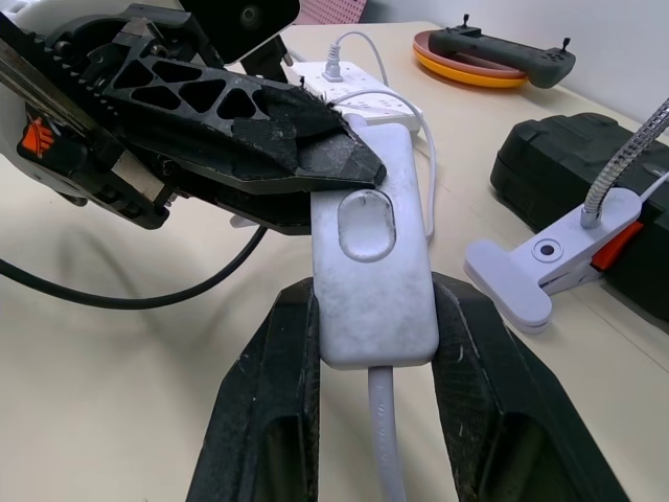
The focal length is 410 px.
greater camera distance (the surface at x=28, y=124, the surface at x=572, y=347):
surface at x=572, y=347
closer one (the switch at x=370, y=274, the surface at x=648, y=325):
switch at x=370, y=274
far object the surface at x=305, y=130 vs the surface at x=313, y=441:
surface at x=305, y=130
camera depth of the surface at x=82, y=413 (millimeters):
179
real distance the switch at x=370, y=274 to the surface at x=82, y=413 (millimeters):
164
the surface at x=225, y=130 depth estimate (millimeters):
87
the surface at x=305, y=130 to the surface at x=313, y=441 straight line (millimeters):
63
